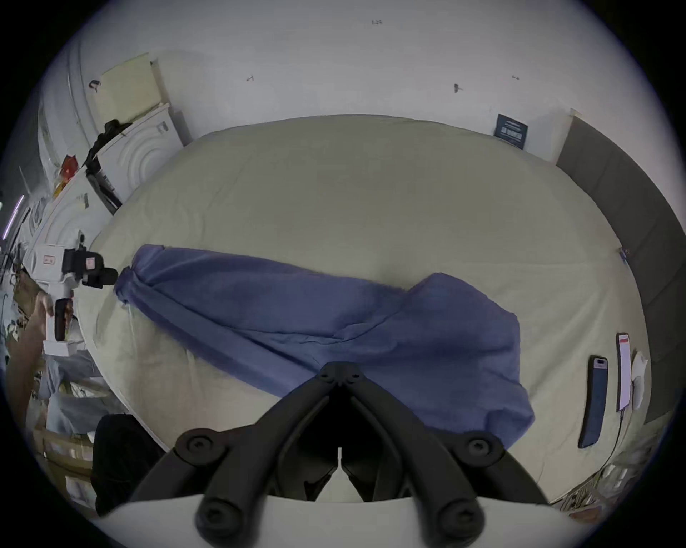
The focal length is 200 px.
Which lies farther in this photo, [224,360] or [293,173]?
[293,173]

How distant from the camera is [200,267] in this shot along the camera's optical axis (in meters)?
0.23

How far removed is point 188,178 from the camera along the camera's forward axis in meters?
0.48

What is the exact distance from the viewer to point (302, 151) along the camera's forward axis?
1.525 feet

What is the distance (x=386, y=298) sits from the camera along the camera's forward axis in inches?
7.48

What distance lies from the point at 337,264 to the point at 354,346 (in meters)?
0.12

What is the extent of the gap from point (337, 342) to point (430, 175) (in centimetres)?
37.6

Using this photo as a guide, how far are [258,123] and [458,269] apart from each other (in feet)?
3.97

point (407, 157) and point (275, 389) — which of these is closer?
point (275, 389)

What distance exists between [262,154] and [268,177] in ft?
0.57

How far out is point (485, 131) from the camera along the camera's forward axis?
0.63 meters

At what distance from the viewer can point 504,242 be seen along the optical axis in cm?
25.7

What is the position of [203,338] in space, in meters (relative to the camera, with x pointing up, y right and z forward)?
(-0.073, -0.158, 0.187)

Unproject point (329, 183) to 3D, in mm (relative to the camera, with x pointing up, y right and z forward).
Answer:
(172, -25, 358)

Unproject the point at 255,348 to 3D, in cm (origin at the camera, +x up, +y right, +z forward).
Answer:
(-7.3, -8.6, 18.0)

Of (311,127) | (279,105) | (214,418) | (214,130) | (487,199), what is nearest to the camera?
(214,418)

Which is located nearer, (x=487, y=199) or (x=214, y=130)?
(x=487, y=199)

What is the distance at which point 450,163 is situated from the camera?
15.72 inches

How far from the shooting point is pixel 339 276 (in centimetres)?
22.3

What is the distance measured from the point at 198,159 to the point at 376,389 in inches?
36.35

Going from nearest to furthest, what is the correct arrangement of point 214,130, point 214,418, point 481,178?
point 214,418 < point 481,178 < point 214,130

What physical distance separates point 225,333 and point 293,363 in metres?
0.08

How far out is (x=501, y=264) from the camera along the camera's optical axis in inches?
9.28
